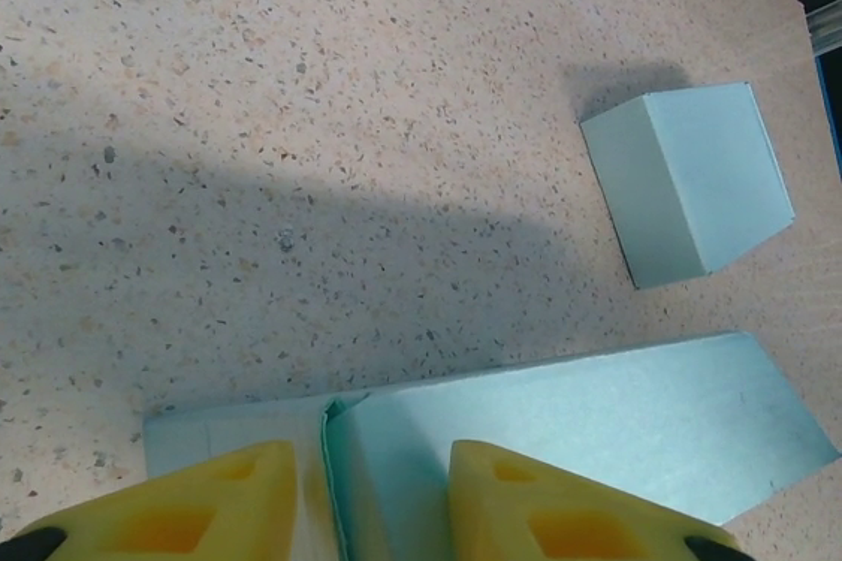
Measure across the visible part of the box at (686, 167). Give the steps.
Physical size ≈ 10.0 cm
Edges: (661, 93), (721, 267)
Size in pixels = √((721 - 661)² + (267 - 93)²) = 184 px
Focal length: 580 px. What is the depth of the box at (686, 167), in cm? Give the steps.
Distance = focal length · physical size / size in pixels = 580 · 10.0 / 184 = 31.5 cm
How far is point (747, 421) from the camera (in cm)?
14.7
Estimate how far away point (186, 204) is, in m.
0.19
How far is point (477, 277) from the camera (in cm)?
26.1
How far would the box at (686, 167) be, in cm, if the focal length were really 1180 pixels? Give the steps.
Distance = focal length · physical size / size in pixels = 1180 · 10.0 / 184 = 64.1 cm
